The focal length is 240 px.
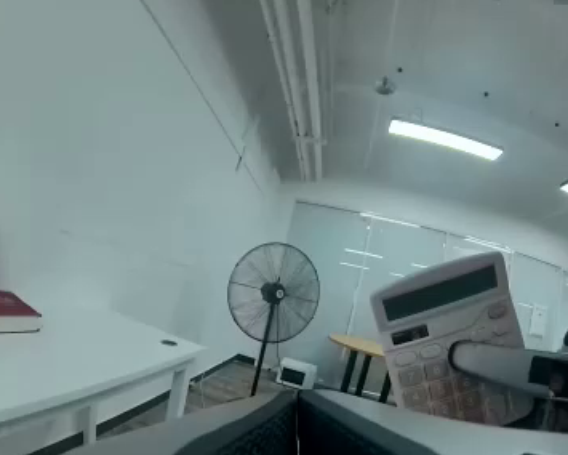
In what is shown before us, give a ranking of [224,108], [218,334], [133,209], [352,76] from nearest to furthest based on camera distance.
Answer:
[133,209], [224,108], [218,334], [352,76]

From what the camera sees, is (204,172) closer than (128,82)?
No

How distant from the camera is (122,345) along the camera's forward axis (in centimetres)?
63.1

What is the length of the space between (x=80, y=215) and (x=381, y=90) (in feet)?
7.09

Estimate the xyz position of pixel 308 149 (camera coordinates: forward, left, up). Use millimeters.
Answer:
(2815, -273, 905)

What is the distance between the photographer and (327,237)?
311.5 centimetres

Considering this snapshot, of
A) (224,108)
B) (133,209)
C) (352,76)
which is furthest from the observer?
(352,76)

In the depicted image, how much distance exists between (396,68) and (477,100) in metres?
0.98

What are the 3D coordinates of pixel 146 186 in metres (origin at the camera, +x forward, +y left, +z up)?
(1.199, 0.718, 0.234)

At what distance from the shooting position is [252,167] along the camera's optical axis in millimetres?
2460

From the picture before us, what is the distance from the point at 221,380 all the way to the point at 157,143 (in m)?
2.14

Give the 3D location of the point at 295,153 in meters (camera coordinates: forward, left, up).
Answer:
(3.548, -0.159, 1.089)

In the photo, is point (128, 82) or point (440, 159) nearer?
point (128, 82)

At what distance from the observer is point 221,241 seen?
2070 millimetres

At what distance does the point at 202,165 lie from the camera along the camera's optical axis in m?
1.66

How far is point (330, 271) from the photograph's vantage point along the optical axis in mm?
2965

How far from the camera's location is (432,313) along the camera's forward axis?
0.563 ft

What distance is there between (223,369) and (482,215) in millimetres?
4024

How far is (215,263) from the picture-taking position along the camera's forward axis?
2.01m

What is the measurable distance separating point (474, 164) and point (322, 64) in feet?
8.64

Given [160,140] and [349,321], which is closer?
[160,140]

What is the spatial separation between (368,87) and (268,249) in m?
2.23

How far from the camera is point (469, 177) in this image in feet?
10.26
